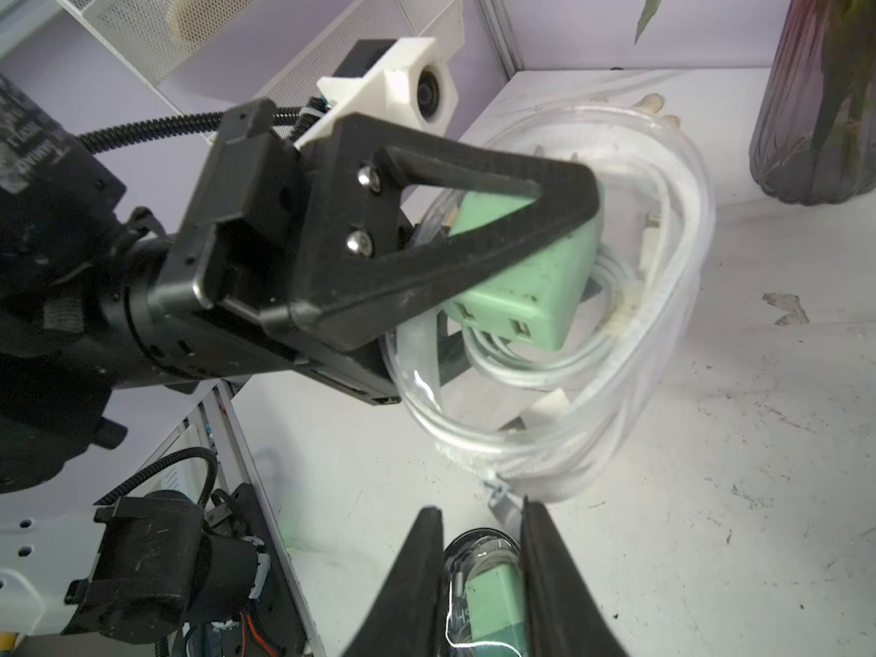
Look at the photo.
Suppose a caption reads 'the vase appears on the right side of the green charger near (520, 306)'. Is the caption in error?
no

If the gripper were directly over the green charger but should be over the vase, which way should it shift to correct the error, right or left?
right

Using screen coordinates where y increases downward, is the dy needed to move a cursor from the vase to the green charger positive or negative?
positive

